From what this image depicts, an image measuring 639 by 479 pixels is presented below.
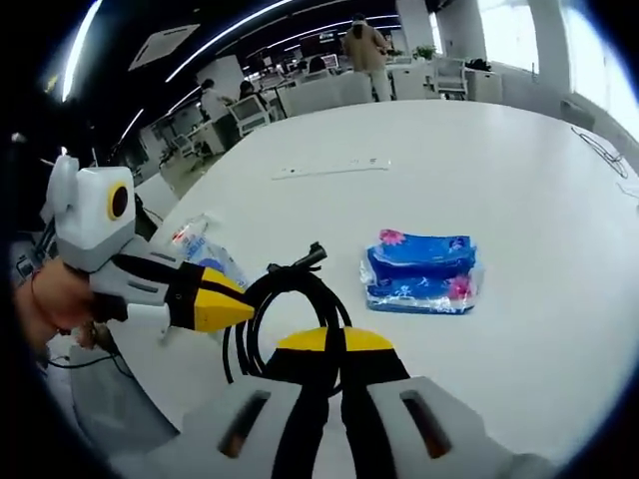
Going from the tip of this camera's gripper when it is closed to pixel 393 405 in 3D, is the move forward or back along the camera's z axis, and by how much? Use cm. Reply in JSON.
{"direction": "back", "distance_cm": 8.2}

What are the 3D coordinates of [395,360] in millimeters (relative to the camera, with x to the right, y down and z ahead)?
(26, 52, 71)

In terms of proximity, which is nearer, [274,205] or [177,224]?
[274,205]

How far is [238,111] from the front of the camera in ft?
7.933

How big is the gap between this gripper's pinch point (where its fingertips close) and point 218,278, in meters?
0.107

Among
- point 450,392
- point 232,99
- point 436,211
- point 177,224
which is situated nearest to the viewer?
point 450,392

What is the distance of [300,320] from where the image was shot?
0.783 feet

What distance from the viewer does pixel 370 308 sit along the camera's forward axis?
22.7 centimetres

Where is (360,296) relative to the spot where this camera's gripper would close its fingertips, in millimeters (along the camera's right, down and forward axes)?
(25, 21, 113)

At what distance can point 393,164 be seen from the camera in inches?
16.24

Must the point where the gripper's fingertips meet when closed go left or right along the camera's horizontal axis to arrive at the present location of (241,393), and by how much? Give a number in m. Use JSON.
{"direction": "left", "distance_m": 0.040}

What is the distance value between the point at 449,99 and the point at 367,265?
3275 mm

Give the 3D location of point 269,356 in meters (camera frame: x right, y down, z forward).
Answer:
(-0.074, 0.149, 0.213)

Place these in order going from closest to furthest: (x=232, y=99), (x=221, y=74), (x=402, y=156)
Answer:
(x=402, y=156)
(x=232, y=99)
(x=221, y=74)

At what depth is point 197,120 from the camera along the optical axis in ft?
13.171

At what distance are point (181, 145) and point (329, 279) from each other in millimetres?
5069

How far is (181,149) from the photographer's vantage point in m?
3.585

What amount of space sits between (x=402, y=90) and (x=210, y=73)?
15.391ft

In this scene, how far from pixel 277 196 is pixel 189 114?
573.6 centimetres

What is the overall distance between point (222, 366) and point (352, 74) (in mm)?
1226

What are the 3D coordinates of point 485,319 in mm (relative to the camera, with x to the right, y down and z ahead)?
(172, 97, 171)

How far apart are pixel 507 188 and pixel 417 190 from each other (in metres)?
0.188

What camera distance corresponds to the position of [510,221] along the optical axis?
0.239 m

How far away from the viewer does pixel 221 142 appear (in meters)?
3.325

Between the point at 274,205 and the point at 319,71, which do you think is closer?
the point at 274,205

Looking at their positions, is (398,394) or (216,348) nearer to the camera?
(398,394)

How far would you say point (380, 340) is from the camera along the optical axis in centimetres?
8.6
